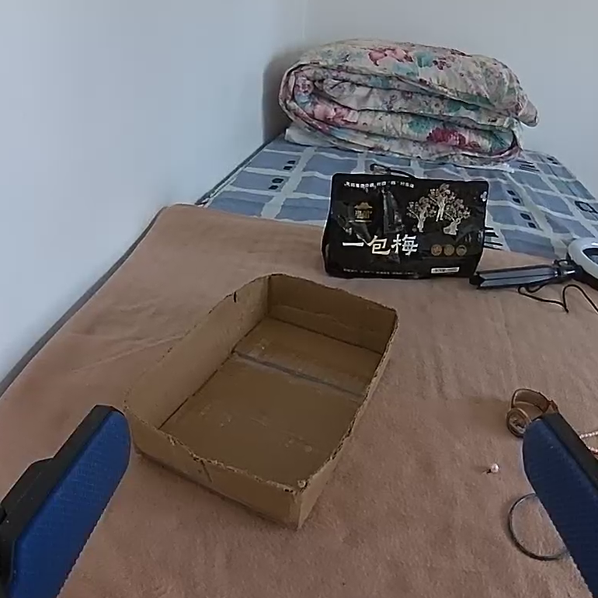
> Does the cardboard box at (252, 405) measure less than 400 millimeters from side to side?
Yep
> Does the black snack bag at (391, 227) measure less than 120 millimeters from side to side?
Nope
